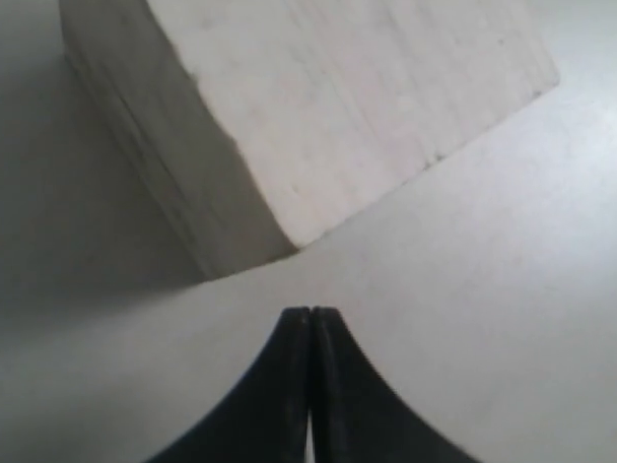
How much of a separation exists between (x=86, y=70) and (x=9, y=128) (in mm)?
27

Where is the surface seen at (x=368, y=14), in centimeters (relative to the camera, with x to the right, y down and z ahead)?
(1.1, -3.9, 8.9)

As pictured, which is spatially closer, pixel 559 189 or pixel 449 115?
pixel 449 115

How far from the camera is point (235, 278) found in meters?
0.153

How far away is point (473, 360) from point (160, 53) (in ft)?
0.489

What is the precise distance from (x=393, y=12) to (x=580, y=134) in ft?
0.536

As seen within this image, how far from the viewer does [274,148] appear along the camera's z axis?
0.078 m

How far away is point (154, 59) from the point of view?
83 millimetres

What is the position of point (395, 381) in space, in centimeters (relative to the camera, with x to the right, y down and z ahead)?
(2.9, 4.9, 16.7)

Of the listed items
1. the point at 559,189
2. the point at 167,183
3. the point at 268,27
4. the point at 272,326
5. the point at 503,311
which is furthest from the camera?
the point at 559,189

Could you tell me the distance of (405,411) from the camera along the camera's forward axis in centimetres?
7.6

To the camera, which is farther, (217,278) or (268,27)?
(217,278)

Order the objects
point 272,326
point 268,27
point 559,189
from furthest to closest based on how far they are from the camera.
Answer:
point 559,189
point 272,326
point 268,27

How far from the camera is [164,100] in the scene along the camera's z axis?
3.56 inches

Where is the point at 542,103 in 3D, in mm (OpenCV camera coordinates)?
(100, -55, 212)

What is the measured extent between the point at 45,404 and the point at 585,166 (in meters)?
0.217

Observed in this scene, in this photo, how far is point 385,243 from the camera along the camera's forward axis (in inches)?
6.84

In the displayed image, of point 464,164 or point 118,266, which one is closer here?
point 118,266

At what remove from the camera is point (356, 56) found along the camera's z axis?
87mm

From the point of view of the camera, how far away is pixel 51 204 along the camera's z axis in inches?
5.40

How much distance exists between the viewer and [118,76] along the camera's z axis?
10.9 centimetres

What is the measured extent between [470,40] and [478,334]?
4.59 inches
